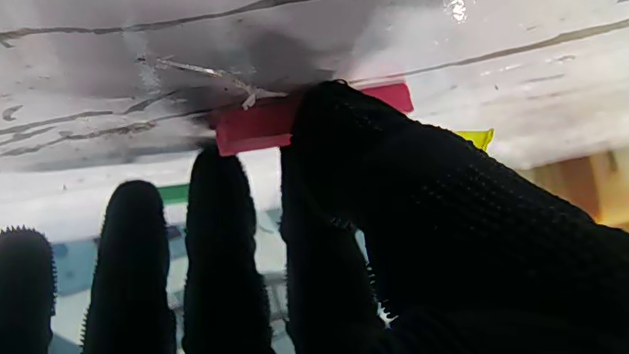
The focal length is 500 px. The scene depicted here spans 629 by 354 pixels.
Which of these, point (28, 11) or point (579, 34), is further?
point (579, 34)

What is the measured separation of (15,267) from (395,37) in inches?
3.86

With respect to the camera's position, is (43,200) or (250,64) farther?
(43,200)

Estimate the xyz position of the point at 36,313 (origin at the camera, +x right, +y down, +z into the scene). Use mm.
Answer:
(-64, 31, 110)

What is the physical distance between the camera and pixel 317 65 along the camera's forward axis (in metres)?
0.088

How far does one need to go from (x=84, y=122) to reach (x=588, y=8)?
92 millimetres

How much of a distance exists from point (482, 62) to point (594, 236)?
0.200ft

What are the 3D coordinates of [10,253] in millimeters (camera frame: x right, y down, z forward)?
(-72, 18, 112)

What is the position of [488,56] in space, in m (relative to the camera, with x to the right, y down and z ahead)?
(0.036, -0.025, 0.109)

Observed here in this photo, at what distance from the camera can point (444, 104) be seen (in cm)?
15.3

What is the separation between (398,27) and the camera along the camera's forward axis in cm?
7.9

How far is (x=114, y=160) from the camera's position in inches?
5.21

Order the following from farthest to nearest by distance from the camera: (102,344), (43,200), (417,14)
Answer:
(43,200) > (102,344) > (417,14)

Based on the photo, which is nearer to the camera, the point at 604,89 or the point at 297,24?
the point at 297,24

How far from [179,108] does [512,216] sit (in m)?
0.062

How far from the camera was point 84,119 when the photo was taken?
0.296ft

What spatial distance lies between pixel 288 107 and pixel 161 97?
2.9cm

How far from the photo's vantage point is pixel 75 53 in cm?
6.2

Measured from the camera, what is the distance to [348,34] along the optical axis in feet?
0.253

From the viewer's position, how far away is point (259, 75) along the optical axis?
0.285ft

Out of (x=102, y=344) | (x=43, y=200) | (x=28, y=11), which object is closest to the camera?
(x=28, y=11)

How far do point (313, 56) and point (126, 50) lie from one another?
0.031 meters

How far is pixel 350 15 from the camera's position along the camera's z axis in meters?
0.070
